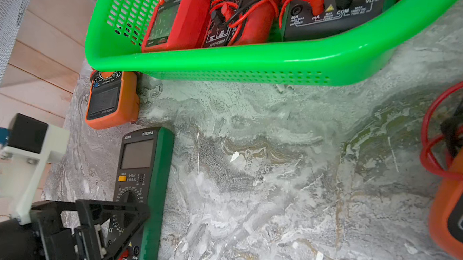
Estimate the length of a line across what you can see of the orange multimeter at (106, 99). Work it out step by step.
Physical span ~ 8.3 cm
Edge pixels: (88, 99), (139, 101)
Span in the image = sqrt((139 - 88)**2 + (101 - 99)**2) = 51 px
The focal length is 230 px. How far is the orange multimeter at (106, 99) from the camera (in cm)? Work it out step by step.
Depth = focal length * physical span / span in the image = 230 * 8.3 / 51 = 37.4 cm
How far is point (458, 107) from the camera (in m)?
0.13
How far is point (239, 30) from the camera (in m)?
0.22
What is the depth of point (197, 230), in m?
0.26
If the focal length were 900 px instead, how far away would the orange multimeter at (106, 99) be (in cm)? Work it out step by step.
Depth = focal length * physical span / span in the image = 900 * 8.3 / 51 = 146.5 cm
